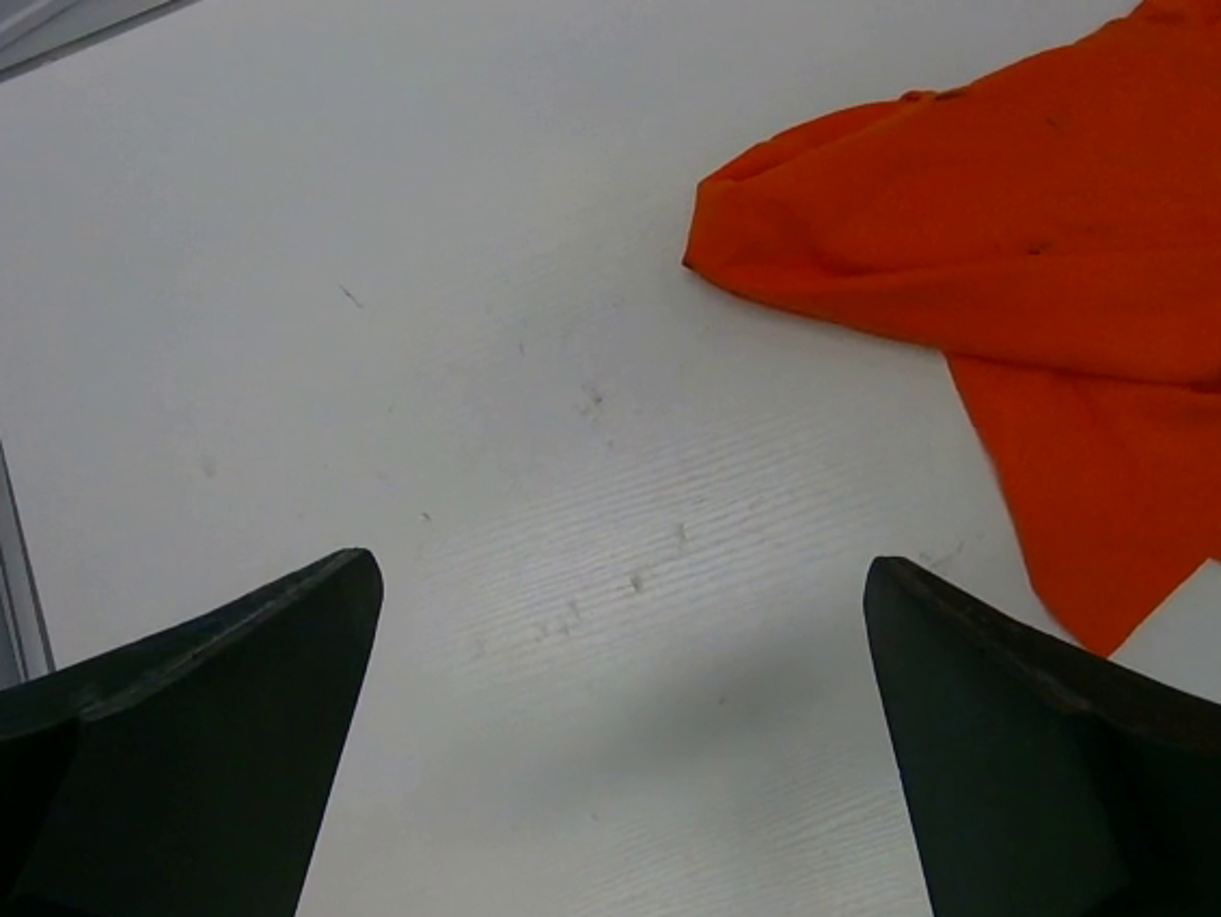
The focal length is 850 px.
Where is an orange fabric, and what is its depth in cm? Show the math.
Pixel: (1107, 223)
Endpoints: (1004, 70), (1207, 558)
Span in the image = √((1207 − 1004)² + (558 − 70)²) = 529 px
Actual span ≈ 22.6 cm
Distance = focal length × actual span / span in the image = 850 × 22.6 / 529 = 36.3 cm
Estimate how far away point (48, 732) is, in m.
0.072
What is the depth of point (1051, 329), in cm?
34.7
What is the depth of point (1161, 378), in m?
0.345
